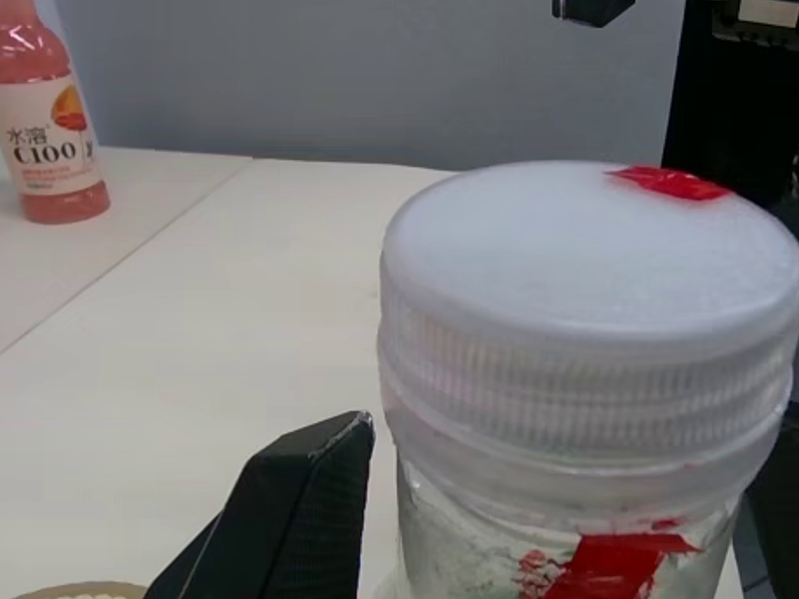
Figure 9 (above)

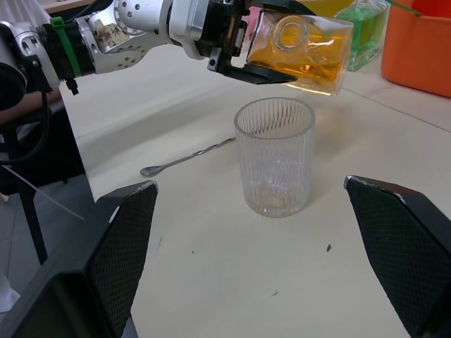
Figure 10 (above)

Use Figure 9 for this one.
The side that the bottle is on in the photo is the left.
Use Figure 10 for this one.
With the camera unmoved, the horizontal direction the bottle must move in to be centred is left.
